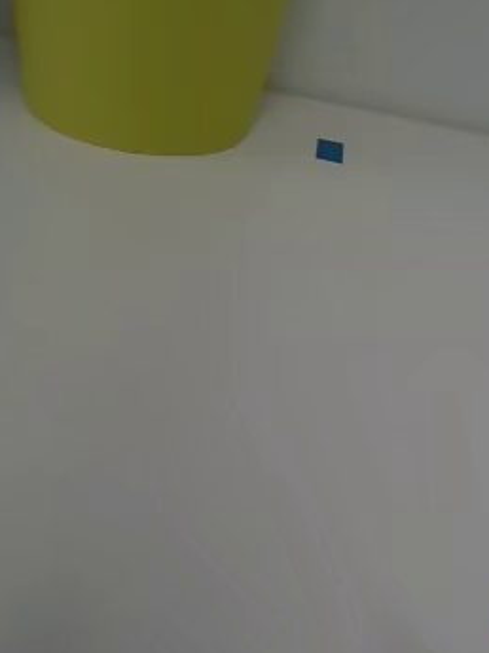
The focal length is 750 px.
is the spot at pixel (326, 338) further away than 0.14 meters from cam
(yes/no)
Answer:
Yes.
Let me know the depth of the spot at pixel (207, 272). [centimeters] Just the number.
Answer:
36.8
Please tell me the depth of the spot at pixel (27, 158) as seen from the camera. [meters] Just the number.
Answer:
0.436
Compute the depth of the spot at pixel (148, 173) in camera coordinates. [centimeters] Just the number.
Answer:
44.9
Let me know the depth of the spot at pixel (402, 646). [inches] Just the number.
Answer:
8.4
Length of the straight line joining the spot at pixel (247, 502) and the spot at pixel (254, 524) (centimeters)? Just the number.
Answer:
1.0
